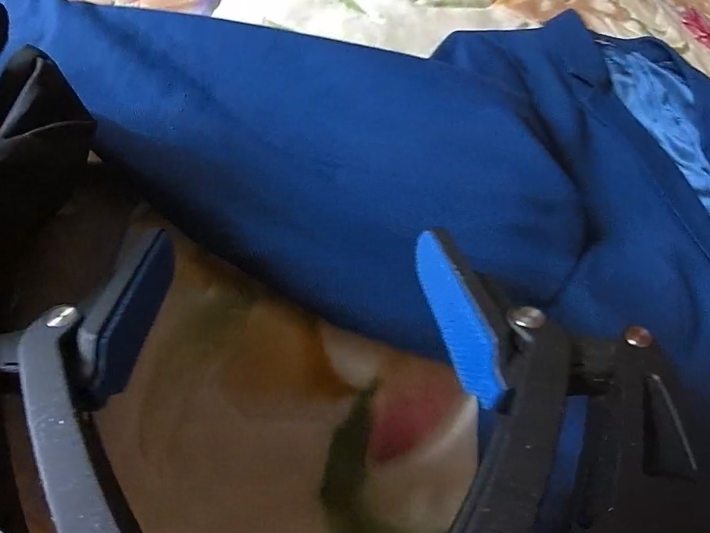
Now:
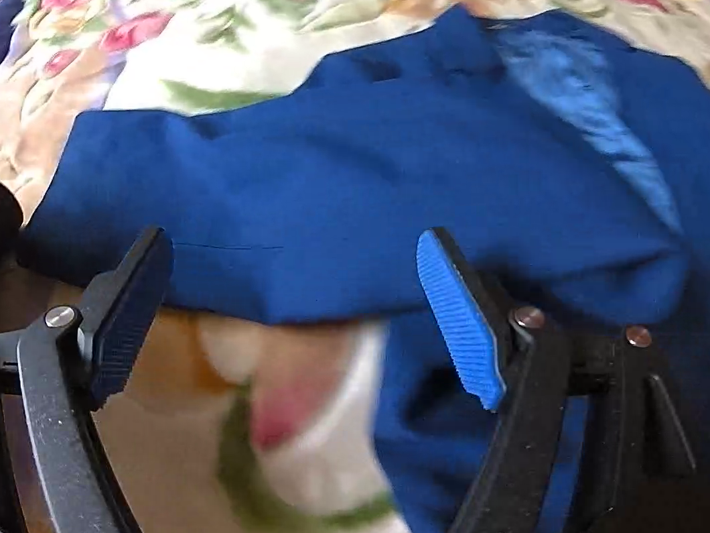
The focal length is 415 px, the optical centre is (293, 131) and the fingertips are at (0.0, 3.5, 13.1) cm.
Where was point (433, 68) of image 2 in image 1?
[553, 68]
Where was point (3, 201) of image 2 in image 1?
[82, 121]
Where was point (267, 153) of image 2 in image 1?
[408, 117]
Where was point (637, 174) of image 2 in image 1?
out of view
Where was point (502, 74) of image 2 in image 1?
[609, 89]
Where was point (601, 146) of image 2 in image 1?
[691, 179]
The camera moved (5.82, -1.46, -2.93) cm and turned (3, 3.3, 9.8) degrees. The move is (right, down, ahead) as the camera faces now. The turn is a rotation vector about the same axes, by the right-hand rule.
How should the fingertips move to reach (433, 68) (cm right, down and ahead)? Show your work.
In image 1: (553, 68)
Lens distortion: too large to triangulate
Estimated depth ≈ 29.4 cm
Right of the camera ≈ 10.5 cm
Down from the camera ≈ -4.7 cm
Offset = (right, down, depth) - fingertips = (10.5, -4.7, 29.4) - (0.0, 3.5, 13.1) = (10.5, -8.2, 16.3) cm
Would the fingertips close on that exact spot? no
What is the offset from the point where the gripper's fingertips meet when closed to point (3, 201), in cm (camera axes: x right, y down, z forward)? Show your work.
In image 1: (82, 121)
Lens distortion: too large to triangulate
Estimated depth ≈ 16.5 cm
Right of the camera ≈ -14.2 cm
Down from the camera ≈ 3.4 cm
Offset = (right, down, depth) - fingertips = (-14.2, 3.4, 16.5) - (0.0, 3.5, 13.1) = (-14.2, -0.1, 3.4) cm
Would the fingertips close on that exact spot? no
